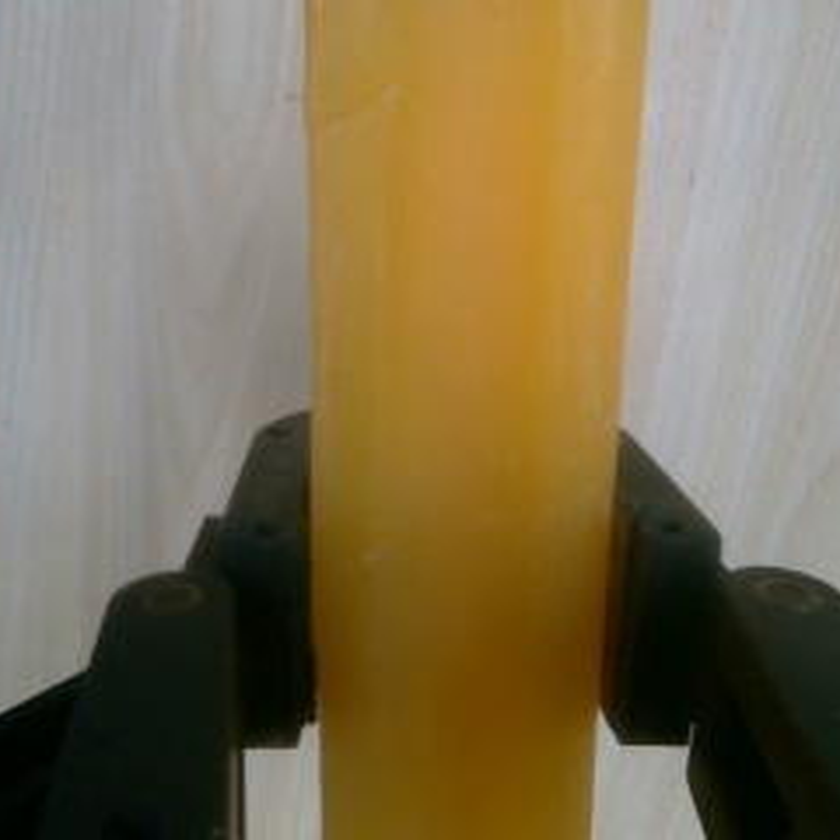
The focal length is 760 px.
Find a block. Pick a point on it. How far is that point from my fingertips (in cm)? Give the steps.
Where the fingertips would meet: at (426, 464), depth ~ 11.2 cm
Block: at (467, 421), depth ~ 6.7 cm
Forward = object depth - fingertip depth = 6.7 - 11.2 = -4.5 cm
Right of the fingertips ~ 0.0 cm
Down from the fingertips ~ -0.6 cm
Total distance = sqrt(forward**2 + right**2 + down**2) = sqrt((-4.5)**2 + 0.0**2 + (-0.6)**2) = 4.5 cm
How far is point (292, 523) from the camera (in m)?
0.07
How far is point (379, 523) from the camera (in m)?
0.07
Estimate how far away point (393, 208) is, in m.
0.06
